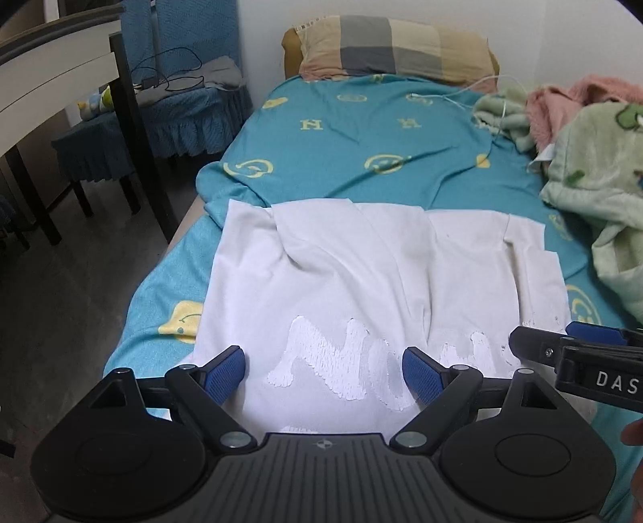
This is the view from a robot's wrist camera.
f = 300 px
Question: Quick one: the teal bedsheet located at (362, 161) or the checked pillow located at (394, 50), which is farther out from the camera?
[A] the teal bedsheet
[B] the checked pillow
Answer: [B]

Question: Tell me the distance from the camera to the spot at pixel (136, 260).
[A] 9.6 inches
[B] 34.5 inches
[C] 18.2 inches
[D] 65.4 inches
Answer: [B]

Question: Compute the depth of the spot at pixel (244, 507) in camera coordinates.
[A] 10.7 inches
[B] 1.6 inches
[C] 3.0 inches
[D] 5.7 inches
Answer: [B]

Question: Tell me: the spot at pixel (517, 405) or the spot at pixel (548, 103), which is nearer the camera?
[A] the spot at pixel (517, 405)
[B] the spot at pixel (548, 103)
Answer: [A]

